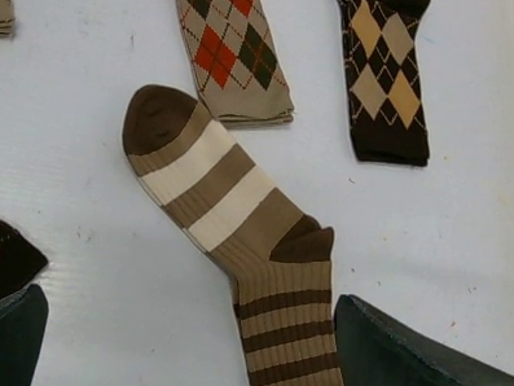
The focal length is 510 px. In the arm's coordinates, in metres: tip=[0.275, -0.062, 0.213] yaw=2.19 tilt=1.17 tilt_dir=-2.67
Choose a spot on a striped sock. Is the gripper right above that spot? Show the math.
Striped sock: at (272, 249)
Going straight down, the gripper lands at: (102, 343)
Gap right in the picture ≈ 0.119 m
Gap up in the picture ≈ 0.072 m
Picture right, in the arm's axes = (cos(yaw), sin(yaw)) = (cos(2.19), sin(2.19)) = (-0.580, 0.814)
Picture up, in the arm's axes = (-sin(yaw), cos(yaw)) = (-0.814, -0.580)
Move = gap right × picture right + gap up × picture up = 0.119 × (-0.580, 0.814) + 0.072 × (-0.814, -0.580) = (-0.128, 0.055) m
New position = tip + move = (0.275, -0.062) + (-0.128, 0.055) = (0.147, -0.007) m
Length of the move = √((-0.128)² + 0.055²) = 0.139 m
Lined up (within 0.02 m)? 0.139 ≥ 0.02, so no
